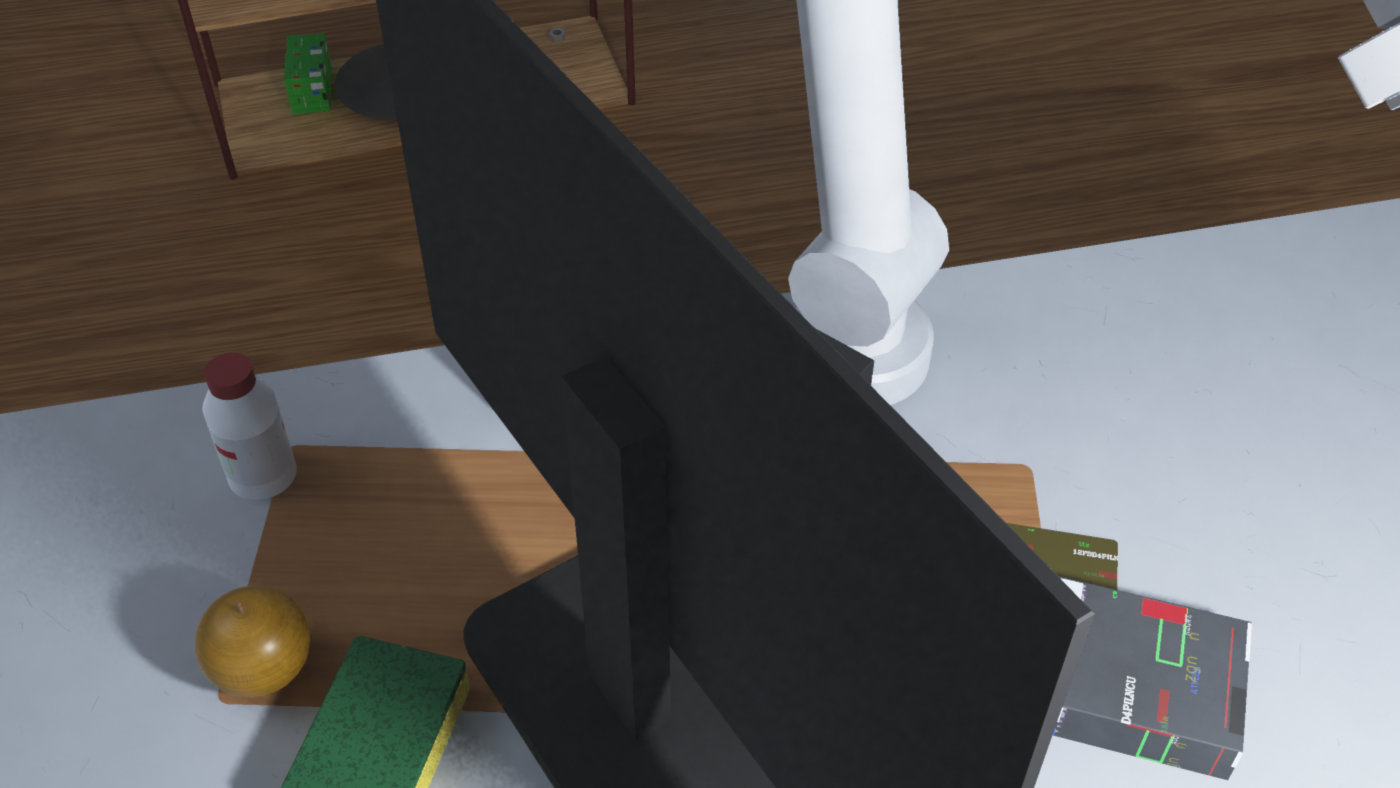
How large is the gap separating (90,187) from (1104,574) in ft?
6.52

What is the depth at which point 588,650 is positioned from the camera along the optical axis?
0.92m

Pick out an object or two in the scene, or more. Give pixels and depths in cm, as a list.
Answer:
- monitor [702, 473]: 70.4 cm

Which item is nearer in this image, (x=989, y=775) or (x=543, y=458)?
(x=989, y=775)

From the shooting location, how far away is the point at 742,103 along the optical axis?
8.619 ft

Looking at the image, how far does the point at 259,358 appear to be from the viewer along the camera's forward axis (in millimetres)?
2218

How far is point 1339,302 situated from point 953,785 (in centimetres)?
72.5

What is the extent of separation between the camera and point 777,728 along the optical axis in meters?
0.76

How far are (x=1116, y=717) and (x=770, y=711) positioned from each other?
24.8 cm

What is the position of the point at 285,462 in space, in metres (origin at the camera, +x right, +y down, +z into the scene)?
(-0.282, 0.047, 1.034)

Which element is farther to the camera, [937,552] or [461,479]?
[461,479]

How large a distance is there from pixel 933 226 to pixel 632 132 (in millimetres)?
1583

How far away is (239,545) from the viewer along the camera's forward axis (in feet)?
3.33

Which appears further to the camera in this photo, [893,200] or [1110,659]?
[893,200]

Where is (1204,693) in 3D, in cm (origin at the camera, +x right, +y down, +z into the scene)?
(29.9, 17.7, 90.2)

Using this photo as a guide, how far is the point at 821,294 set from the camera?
3.416 feet

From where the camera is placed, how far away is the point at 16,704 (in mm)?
934

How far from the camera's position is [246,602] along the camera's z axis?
910 mm
